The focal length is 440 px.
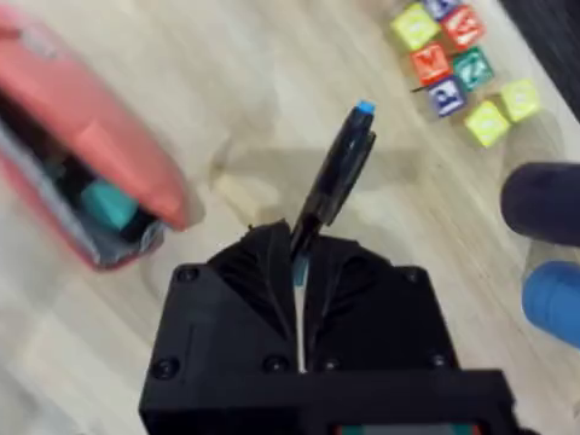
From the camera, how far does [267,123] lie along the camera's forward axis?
388 mm

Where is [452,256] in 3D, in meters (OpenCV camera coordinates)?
(0.158, 0.038, 0.426)

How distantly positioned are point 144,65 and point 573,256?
0.447m

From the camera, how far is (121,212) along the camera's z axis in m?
0.351

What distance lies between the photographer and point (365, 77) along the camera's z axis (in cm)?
39.4

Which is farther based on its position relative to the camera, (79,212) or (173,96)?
(173,96)

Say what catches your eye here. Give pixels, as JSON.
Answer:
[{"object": "open bag", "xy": [65, 157]}, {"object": "black pen", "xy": [337, 169]}]

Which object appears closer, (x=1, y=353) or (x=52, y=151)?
(x=52, y=151)

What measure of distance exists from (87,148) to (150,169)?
0.138 ft

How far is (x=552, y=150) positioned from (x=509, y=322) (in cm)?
17.6

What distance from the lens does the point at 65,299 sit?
386mm

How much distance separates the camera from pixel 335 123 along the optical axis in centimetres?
39.5

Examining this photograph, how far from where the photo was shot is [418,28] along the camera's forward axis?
0.363 metres

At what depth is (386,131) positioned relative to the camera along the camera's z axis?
40.2 centimetres

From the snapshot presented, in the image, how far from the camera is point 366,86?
39.5 cm

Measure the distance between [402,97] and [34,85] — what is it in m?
0.291

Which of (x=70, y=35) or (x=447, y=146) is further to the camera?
(x=447, y=146)

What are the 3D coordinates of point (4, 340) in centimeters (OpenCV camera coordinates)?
(-24.4, 10.5, 38.4)
